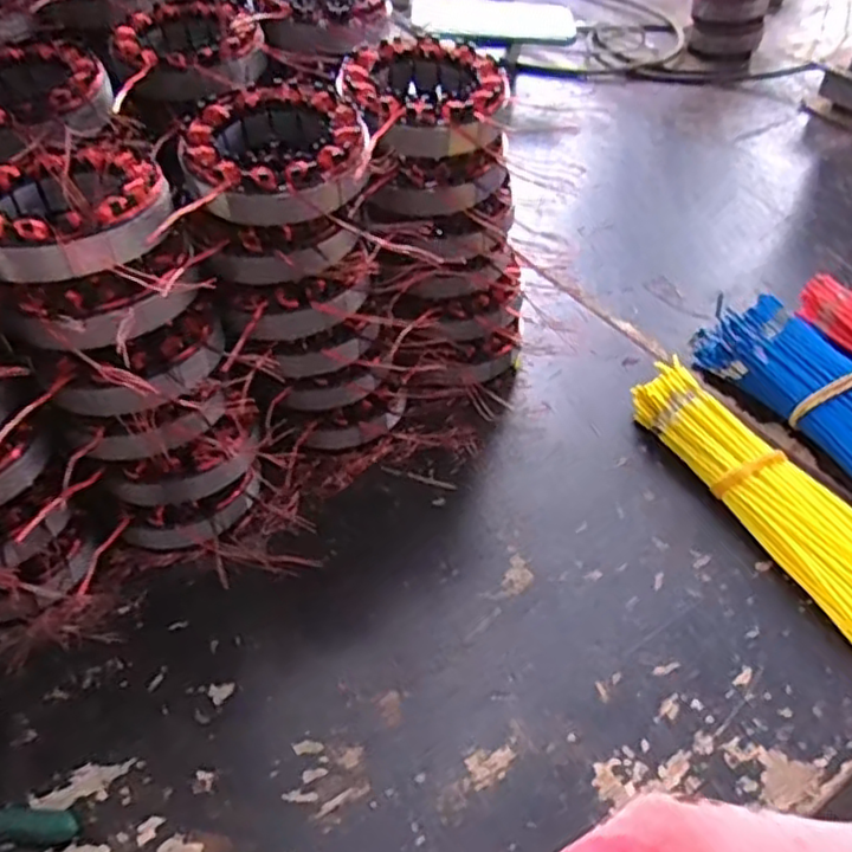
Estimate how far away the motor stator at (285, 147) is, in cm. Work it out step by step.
Edge pixels: (177, 151), (367, 151)
Physical span ≈ 9.1 cm
Span in the image = 367 − 177 = 190 px
Focal length ≈ 790 px
Distance from the camera = focal length × physical span / span in the image = 790 × 9.1 / 190 = 37.8 cm
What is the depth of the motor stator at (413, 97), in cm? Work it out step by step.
Edge pixels: (337, 88), (509, 88)
Physical span ≈ 9.2 cm
Span in the image = 509 − 337 = 172 px
Distance from the camera = focal length × physical span / span in the image = 790 × 9.2 / 172 = 42.3 cm
